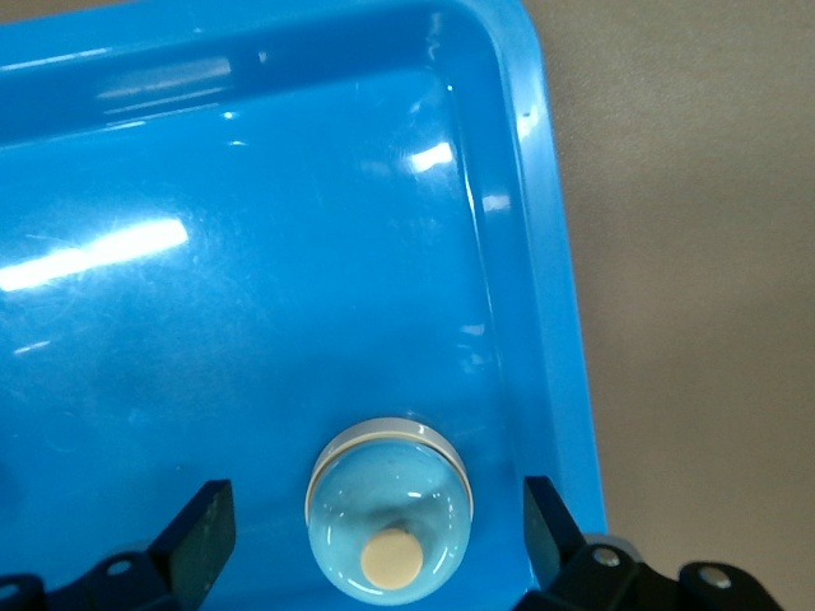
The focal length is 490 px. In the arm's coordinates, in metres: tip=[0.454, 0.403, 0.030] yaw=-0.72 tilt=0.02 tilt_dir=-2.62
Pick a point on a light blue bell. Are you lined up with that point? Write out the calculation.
Light blue bell: pixel (389, 522)
Where the gripper would land: (378, 483)
Gap right in the image ~ 0.004 m
Gap up in the image ~ -0.012 m
Image right, in the arm's axes = (cos(yaw), sin(yaw)) = (cos(-0.72), sin(-0.72)) = (0.752, -0.659)
Image up, in the arm's axes = (-sin(yaw), cos(yaw)) = (0.659, 0.752)
Move = gap right * image right + gap up * image up = 0.004 * (0.752, -0.659) + (-0.012) * (0.659, 0.752) = (-0.005, -0.012) m
New position = tip + move = (0.454, 0.403) + (-0.005, -0.012) = (0.449, 0.391) m
Distance to move = sqrt((-0.005)**2 + (-0.012)**2) = 0.013 m
Lined up (within 0.02 m)? 0.013 < 0.02, so yes
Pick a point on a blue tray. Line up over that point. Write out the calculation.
Blue tray: pixel (255, 293)
Where the gripper would land: (378, 483)
Gap right in the image ~ -0.046 m
Gap up in the image ~ 0.062 m
Image right, in the arm's axes = (cos(yaw), sin(yaw)) = (cos(-0.72), sin(-0.72)) = (0.752, -0.659)
Image up, in the arm's axes = (-sin(yaw), cos(yaw)) = (0.659, 0.752)
Move = gap right * image right + gap up * image up = -0.046 * (0.752, -0.659) + 0.062 * (0.659, 0.752) = (0.006, 0.077) m
New position = tip + move = (0.454, 0.403) + (0.006, 0.077) = (0.460, 0.480) m
Distance to move = sqrt(0.006**2 + 0.077**2) = 0.077 m
Lined up to begin with (within 0.02 m)? 0.077 >= 0.02, so no
